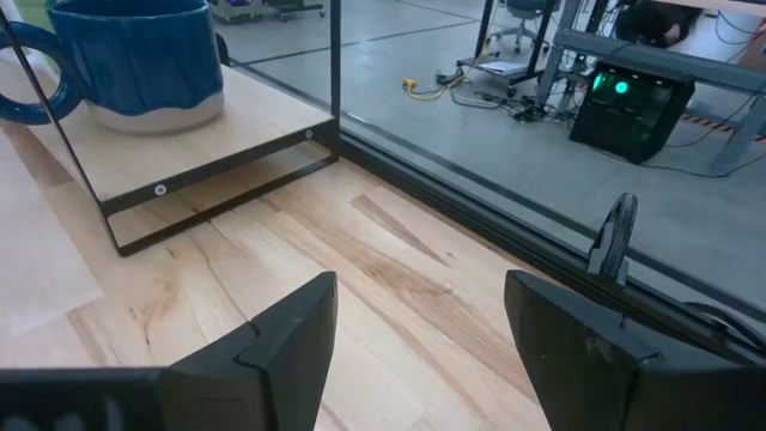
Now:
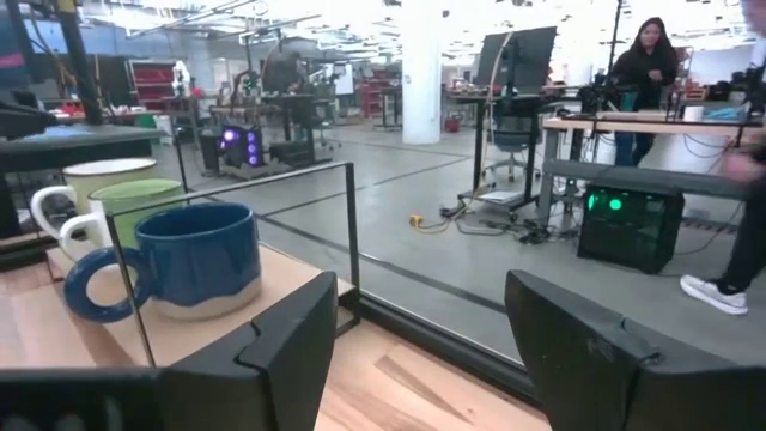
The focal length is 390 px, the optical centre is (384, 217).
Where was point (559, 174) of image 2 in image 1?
[570, 47]
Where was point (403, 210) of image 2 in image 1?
[397, 72]
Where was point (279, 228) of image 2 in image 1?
[260, 77]
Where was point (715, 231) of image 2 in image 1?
[711, 127]
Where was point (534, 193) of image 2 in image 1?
[538, 67]
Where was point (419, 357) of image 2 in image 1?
[400, 199]
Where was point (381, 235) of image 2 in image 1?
[370, 96]
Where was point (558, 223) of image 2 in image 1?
[556, 102]
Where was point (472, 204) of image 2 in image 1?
[470, 72]
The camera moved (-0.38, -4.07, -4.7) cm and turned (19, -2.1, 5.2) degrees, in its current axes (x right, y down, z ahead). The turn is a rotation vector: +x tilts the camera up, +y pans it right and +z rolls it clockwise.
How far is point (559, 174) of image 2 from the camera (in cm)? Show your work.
Same point in image 1: (570, 47)
Lens distortion: small
Without the rotation = (570, 47) rotated by (-19, 2.1, -5.2) degrees = (561, 169)
Disparity in y = 169 - 174 = -5 px, too small to triangulate
Depth by eye ≈ 265.3 cm
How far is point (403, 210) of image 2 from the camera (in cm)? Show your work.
Same point in image 1: (397, 72)
Lens distortion: small
Without the rotation = (397, 72) rotated by (-19, 2.1, -5.2) degrees = (403, 206)
Disparity in y = 206 - 210 = -4 px, too small to triangulate
Depth by eye ≈ 356.1 cm
